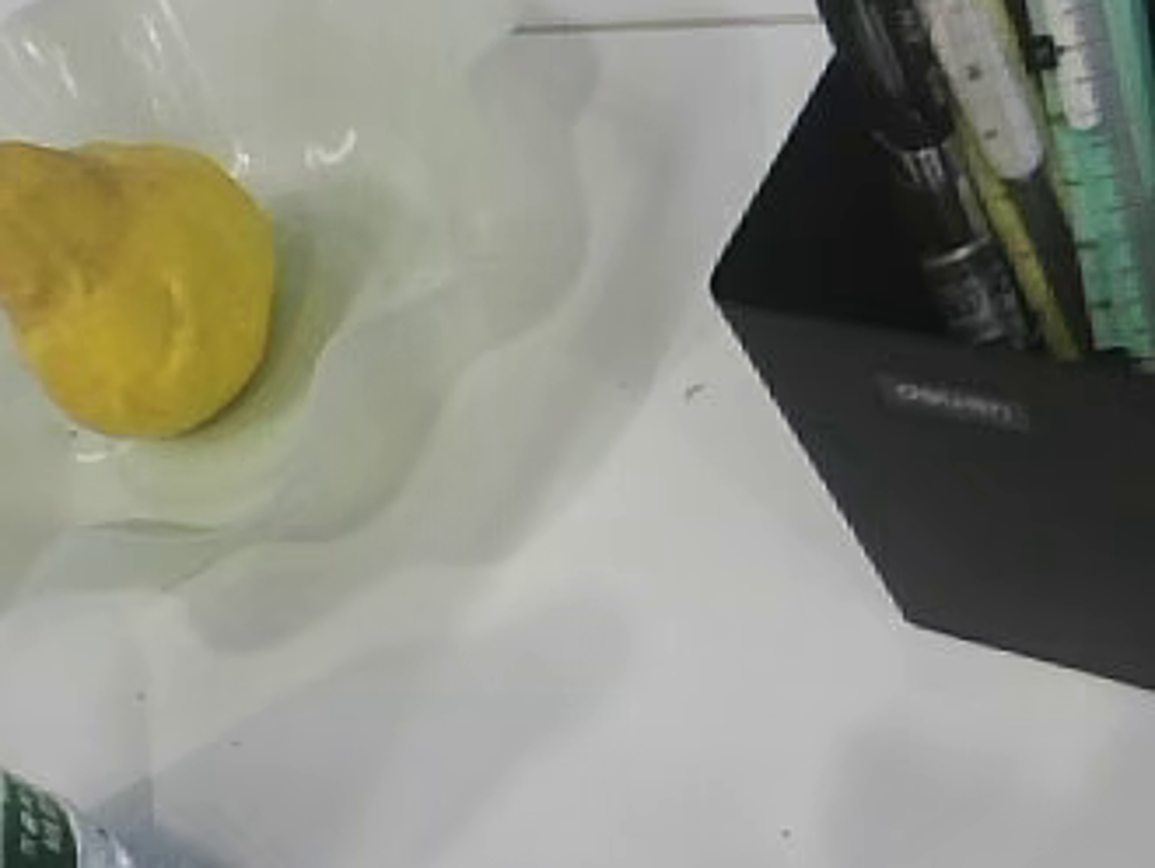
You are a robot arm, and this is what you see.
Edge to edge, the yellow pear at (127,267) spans 0.07 m.
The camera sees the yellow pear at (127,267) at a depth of 0.41 m.
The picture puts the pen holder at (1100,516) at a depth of 0.25 m.
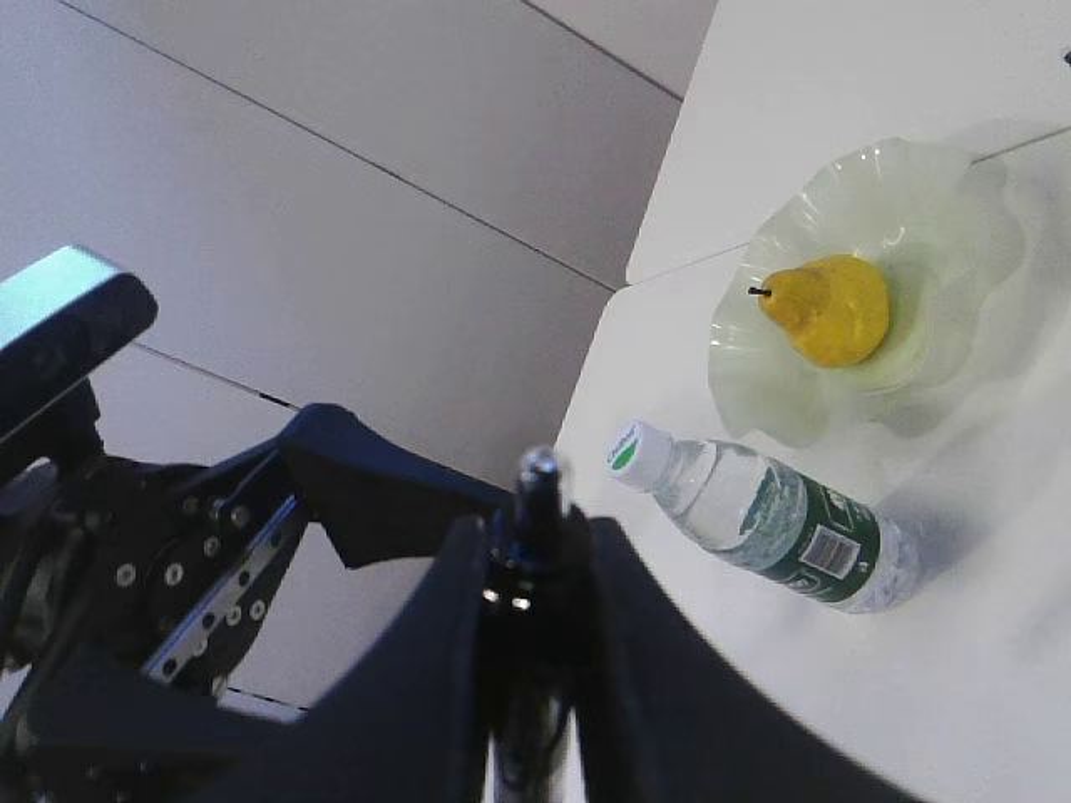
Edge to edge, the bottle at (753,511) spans 0.06 m.
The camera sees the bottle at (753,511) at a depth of 0.41 m.
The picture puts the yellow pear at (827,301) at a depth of 0.52 m.
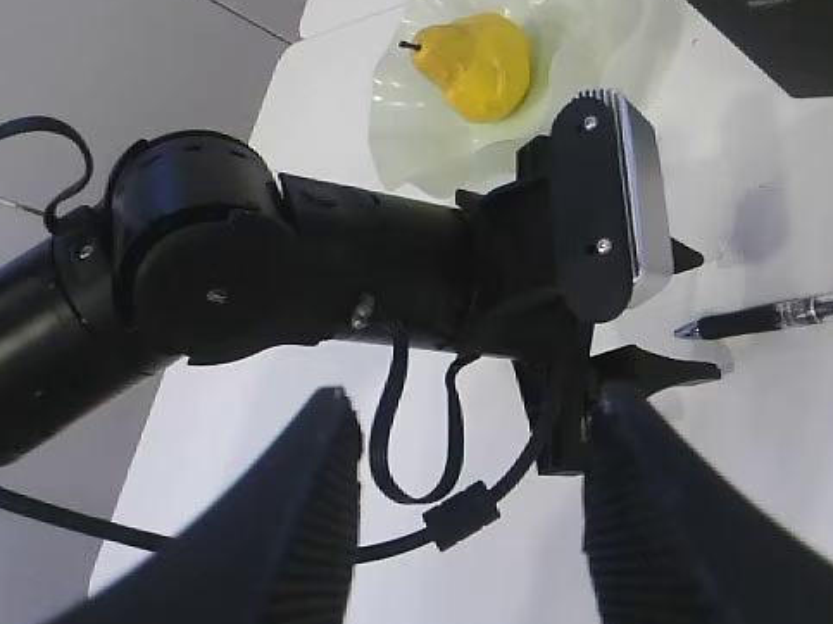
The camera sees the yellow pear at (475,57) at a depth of 0.55 m.
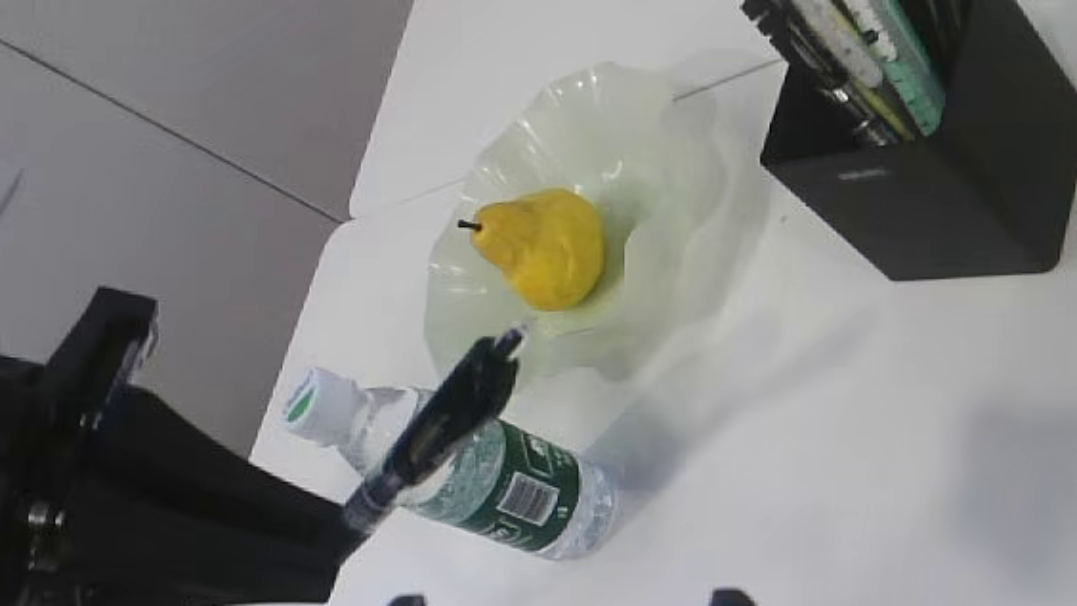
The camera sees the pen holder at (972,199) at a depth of 0.34 m.
